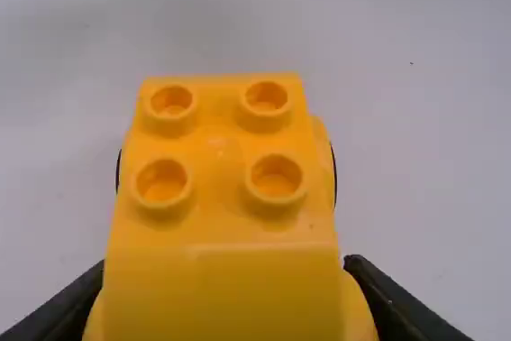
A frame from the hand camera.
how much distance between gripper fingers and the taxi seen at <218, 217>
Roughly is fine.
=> Close to 5 centimeters.
